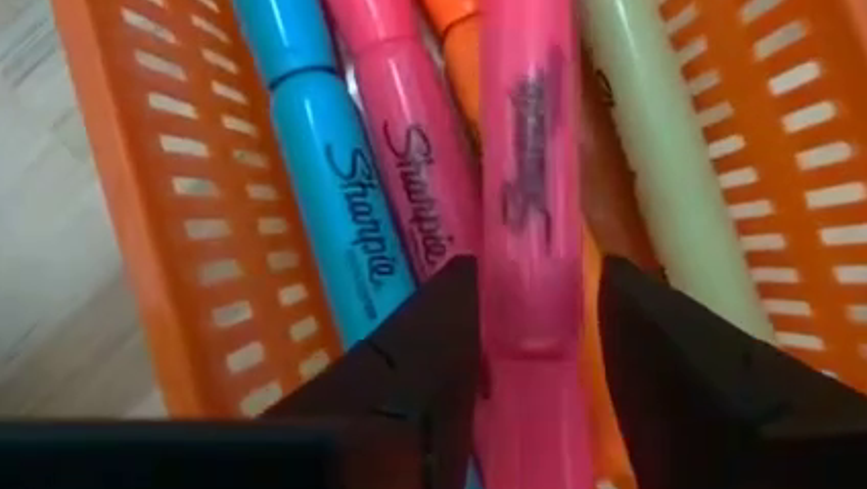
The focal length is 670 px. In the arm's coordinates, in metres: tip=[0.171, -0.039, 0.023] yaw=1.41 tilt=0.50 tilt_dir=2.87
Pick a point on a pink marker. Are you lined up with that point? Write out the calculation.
Pink marker: at (528, 150)
Where the gripper would land: (544, 290)
Error right in the picture ≈ -0.005 m
Error up in the picture ≈ 0.022 m
Picture right, in the arm's axes = (cos(yaw), sin(yaw)) = (cos(1.41), sin(1.41)) = (0.160, 0.987)
Picture up, in the arm's axes = (-sin(yaw), cos(yaw)) = (-0.987, 0.160)
Move = error right × picture right + error up × picture up = -0.005 × (0.160, 0.987) + 0.022 × (-0.987, 0.160) = (-0.023, -0.001) m
New position = tip + move = (0.171, -0.039) + (-0.023, -0.001) = (0.148, -0.040) m
Distance to move = √((-0.023)² + (-0.001)²) = 0.023 m
Lined up (within 0.02 m)? 0.023 ≥ 0.02, so no
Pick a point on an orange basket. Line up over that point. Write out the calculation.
Orange basket: at (802, 107)
Where the gripper would land: (544, 290)
Error right in the picture ≈ 0.047 m
Error up in the picture ≈ 0.033 m
Picture right, in the arm's axes = (cos(yaw), sin(yaw)) = (cos(1.41), sin(1.41)) = (0.160, 0.987)
Picture up, in the arm's axes = (-sin(yaw), cos(yaw)) = (-0.987, 0.160)
Move = error right × picture right + error up × picture up = 0.047 × (0.160, 0.987) + 0.033 × (-0.987, 0.160) = (-0.025, 0.052) m
New position = tip + move = (0.171, -0.039) + (-0.025, 0.052) = (0.146, 0.013) m
Distance to move = √((-0.025)² + 0.052²) = 0.058 m
Lined up to begin with (within 0.02 m)? 0.058 ≥ 0.02, so no
